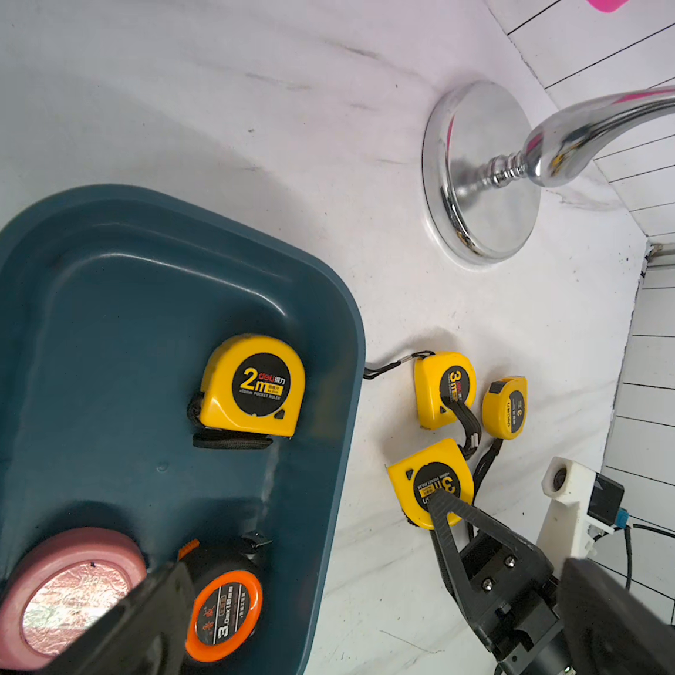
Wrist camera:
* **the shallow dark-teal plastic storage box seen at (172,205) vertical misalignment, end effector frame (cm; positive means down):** -6.5
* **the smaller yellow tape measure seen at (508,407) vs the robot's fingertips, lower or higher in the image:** higher
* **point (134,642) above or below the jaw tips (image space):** below
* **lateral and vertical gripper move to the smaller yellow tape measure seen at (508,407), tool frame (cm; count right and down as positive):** [14.3, 12.8]
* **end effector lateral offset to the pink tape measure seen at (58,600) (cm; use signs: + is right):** -14.0
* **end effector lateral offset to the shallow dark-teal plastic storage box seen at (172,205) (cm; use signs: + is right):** -7.7
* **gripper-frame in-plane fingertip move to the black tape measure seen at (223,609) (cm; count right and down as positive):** [-7.4, 12.6]
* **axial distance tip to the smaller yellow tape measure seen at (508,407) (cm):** 25.7
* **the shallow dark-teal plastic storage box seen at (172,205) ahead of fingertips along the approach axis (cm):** 10.9
